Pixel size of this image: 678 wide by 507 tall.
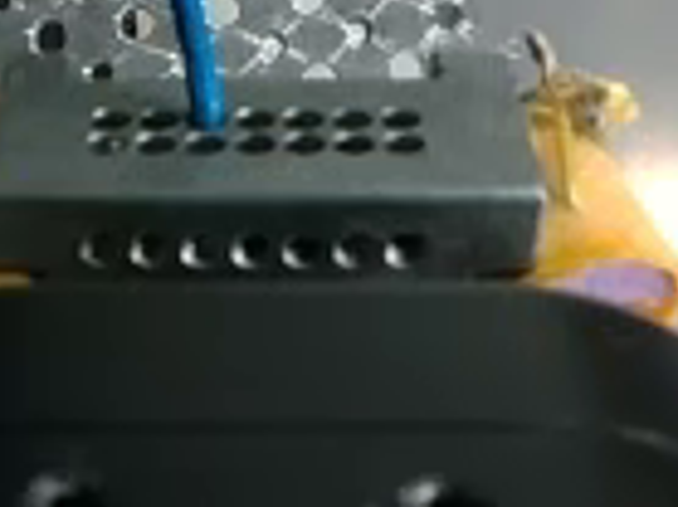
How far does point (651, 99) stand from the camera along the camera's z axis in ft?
1.134

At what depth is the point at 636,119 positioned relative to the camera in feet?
1.130

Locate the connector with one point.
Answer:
(246, 153)

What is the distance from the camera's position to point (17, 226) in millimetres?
115

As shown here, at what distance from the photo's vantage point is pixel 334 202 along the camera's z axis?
0.117 meters

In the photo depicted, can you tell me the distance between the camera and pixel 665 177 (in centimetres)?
34.7

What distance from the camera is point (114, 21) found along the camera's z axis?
332 mm

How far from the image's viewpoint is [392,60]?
0.340m

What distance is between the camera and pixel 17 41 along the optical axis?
0.330m
